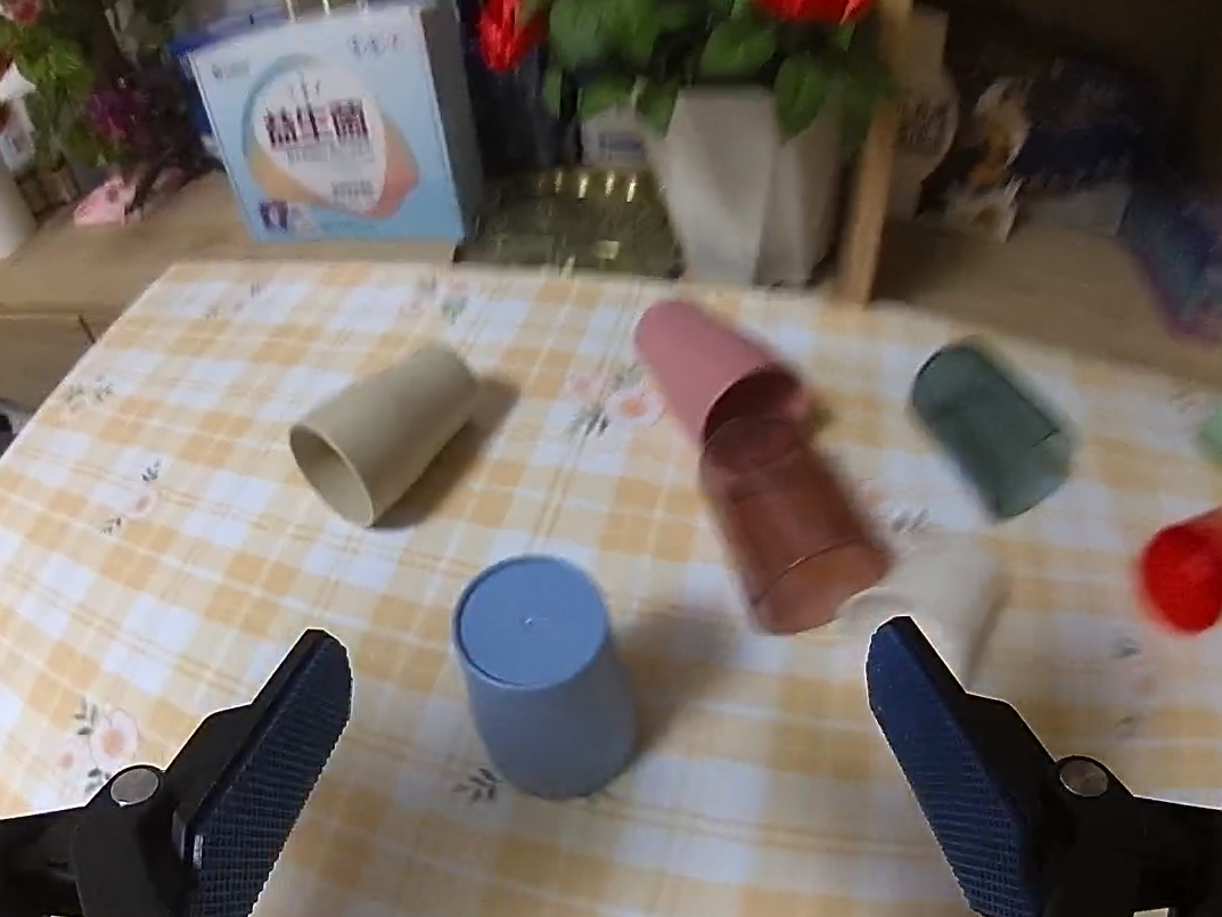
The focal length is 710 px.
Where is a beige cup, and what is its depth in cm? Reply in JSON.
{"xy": [384, 434], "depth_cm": 36.0}
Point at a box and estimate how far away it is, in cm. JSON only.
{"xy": [341, 136], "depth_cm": 58.2}
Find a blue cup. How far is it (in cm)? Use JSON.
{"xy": [543, 677], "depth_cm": 21.5}
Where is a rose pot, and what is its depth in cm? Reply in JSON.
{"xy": [745, 187], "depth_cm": 46.4}
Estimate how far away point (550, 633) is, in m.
0.226
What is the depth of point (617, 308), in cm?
51.6
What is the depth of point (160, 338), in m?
0.546
